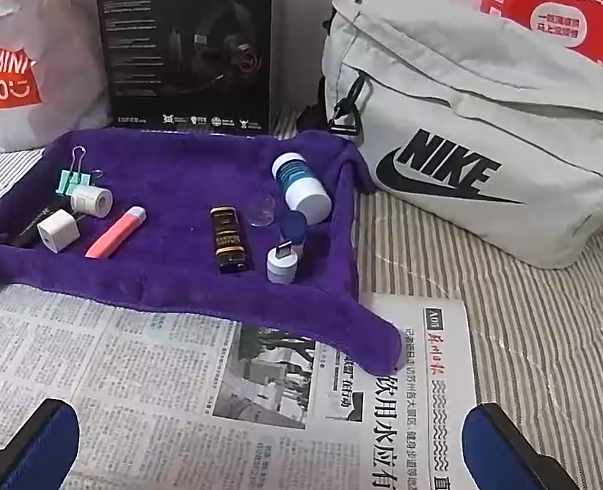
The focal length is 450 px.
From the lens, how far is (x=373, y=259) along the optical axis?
1.288 ft

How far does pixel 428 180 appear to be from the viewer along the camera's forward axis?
411mm

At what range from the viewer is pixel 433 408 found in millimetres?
279

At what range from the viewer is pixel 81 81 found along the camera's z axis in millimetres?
489

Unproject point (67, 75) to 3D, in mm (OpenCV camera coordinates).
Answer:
(-276, -209, 464)

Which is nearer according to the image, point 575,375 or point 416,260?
point 575,375

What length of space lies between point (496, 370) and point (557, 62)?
0.946 feet

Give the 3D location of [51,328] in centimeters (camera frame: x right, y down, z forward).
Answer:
(-19.5, 6.3, 31.1)

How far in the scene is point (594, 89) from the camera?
33.3 cm

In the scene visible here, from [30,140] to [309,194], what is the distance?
0.38 meters

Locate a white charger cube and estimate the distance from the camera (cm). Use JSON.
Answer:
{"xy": [59, 231], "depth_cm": 35.9}

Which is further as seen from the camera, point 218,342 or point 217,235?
point 217,235

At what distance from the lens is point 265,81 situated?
19.61 inches

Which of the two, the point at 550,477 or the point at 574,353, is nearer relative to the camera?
the point at 550,477

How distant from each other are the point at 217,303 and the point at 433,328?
161 millimetres

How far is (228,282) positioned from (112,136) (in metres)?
0.28

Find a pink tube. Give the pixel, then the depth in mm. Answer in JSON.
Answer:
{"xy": [116, 232], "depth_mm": 374}

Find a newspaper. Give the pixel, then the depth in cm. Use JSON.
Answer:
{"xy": [189, 436], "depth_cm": 25.7}

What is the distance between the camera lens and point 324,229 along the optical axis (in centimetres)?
40.9

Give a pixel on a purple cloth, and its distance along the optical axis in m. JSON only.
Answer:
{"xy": [174, 172], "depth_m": 0.467}

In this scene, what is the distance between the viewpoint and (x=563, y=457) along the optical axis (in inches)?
10.03
